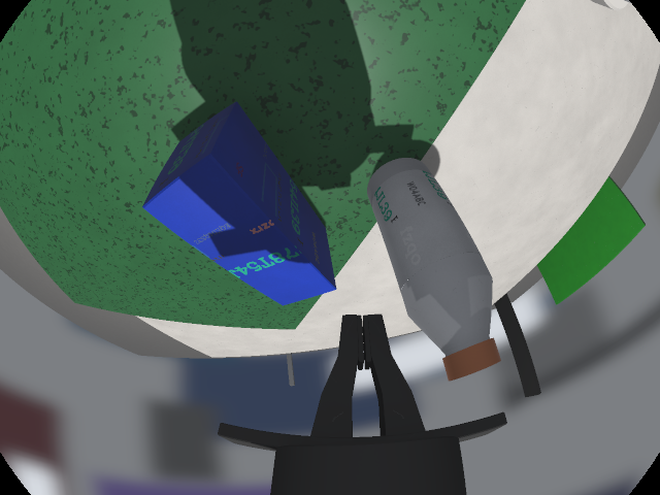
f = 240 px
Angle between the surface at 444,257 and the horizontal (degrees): 89°
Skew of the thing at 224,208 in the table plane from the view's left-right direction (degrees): 68°
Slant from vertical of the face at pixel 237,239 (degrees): 90°
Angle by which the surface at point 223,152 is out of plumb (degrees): 0°
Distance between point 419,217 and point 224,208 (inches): 3.9 inches
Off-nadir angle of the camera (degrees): 54°
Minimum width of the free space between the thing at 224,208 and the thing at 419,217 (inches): 1.7 inches
